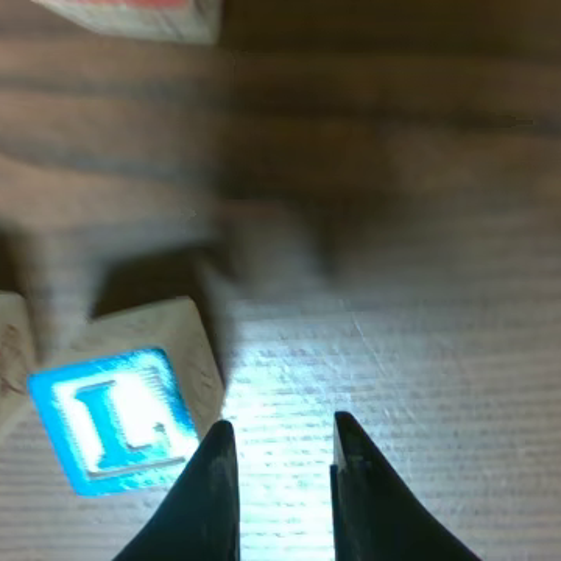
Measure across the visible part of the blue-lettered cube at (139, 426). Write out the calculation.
Actual size ≈ 4.2 cm
Edge pixels: (103, 318), (159, 485)
Size in the image = sqrt((159 - 103)^2 + (485 - 318)^2) = 176 px
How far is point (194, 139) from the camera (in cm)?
11.7
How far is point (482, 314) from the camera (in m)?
0.125
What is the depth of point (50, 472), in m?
0.144
